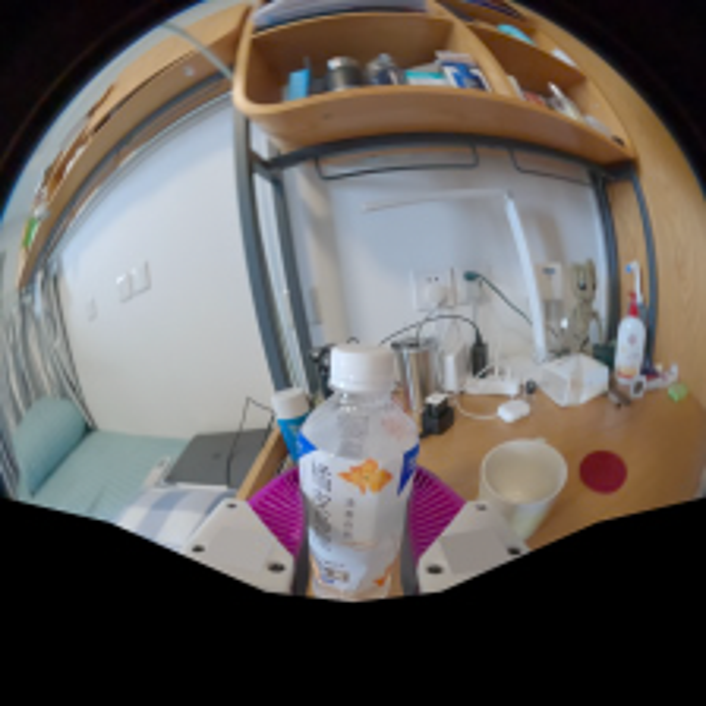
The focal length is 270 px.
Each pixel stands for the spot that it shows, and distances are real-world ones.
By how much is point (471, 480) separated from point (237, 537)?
0.311 m

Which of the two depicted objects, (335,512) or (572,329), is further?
(572,329)

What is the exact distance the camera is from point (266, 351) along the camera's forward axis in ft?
1.292

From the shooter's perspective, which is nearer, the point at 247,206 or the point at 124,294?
the point at 247,206

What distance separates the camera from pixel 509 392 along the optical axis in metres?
0.452

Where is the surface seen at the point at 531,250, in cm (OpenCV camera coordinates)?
(40.5, -23.2, 50.5)

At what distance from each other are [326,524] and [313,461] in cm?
3.3

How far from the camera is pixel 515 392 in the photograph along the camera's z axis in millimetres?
445

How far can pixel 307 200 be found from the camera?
51.6cm

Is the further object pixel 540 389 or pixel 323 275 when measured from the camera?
pixel 323 275

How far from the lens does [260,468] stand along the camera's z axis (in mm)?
338

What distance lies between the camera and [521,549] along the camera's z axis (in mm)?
56

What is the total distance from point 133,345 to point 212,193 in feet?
1.736

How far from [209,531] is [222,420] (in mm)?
727

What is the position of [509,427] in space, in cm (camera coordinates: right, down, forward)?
(24.6, 12.1, 37.8)

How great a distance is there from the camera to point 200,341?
64.0 cm

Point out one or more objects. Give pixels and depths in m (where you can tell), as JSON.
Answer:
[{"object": "wooden shelf", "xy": [395, 70]}, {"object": "wooden desk", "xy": [468, 436], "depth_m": 0.386}, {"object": "white cup", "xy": [521, 480], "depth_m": 0.236}, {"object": "clear plastic water bottle", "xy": [357, 474]}, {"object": "white wall", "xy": [159, 269], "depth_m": 0.591}]

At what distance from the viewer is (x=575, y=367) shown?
36.5cm
